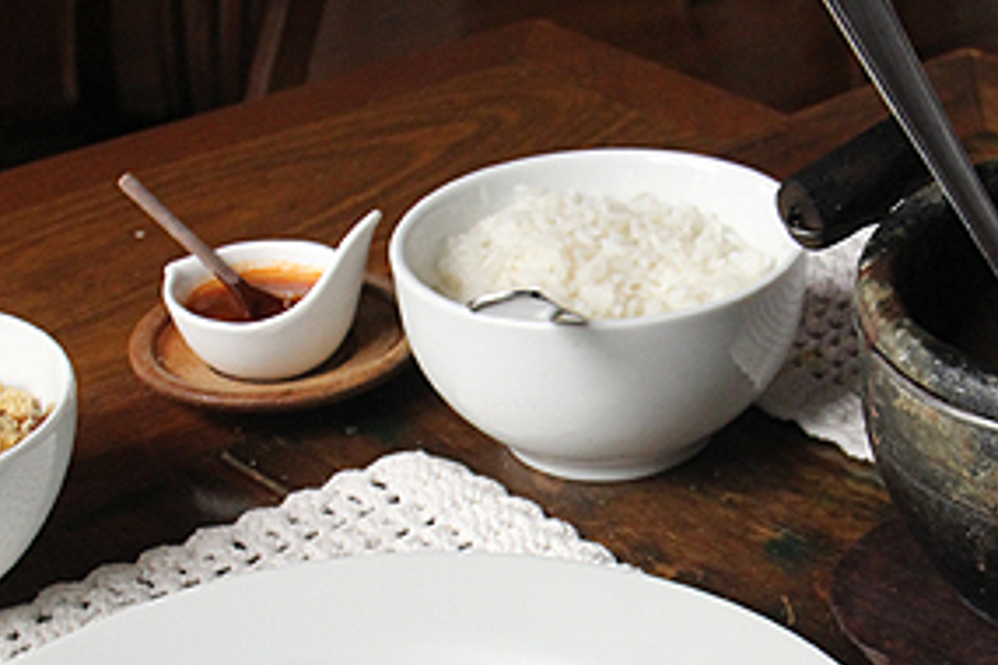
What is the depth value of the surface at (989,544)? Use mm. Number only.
774
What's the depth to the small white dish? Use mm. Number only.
940
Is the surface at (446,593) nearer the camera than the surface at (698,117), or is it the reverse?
surface at (446,593)
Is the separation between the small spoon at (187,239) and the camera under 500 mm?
no
